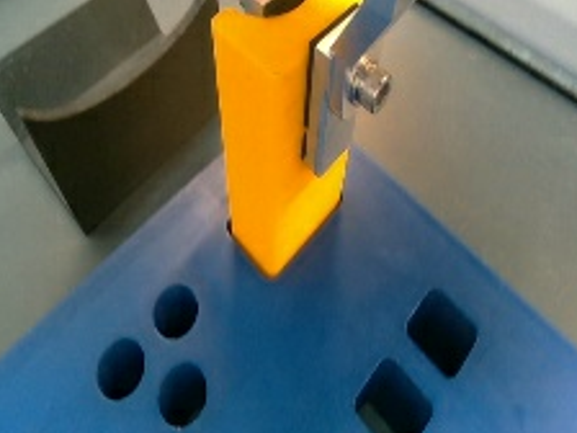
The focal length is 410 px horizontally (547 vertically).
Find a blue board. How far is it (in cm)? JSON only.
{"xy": [390, 380], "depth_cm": 16.7}
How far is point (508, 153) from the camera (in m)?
0.272
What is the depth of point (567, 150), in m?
0.273
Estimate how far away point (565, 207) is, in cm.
25.2
